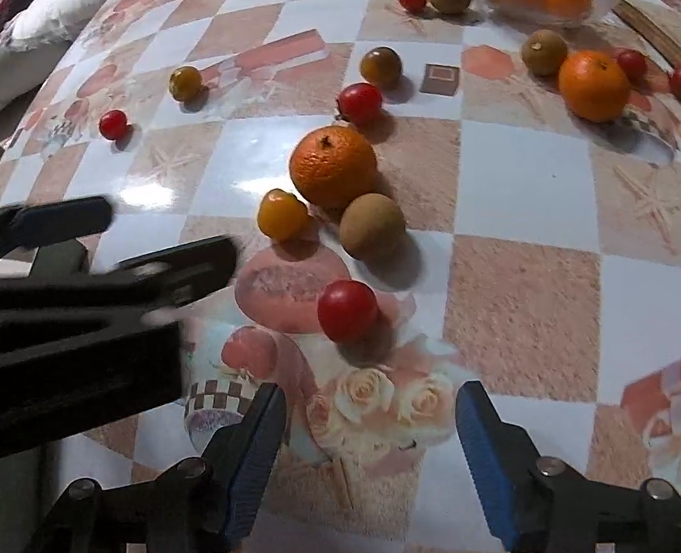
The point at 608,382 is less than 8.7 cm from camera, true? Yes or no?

no

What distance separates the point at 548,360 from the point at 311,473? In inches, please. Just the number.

4.1

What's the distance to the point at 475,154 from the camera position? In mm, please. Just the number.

170

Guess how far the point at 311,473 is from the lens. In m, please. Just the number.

0.140

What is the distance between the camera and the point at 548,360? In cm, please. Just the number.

13.4

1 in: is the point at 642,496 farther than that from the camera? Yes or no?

yes

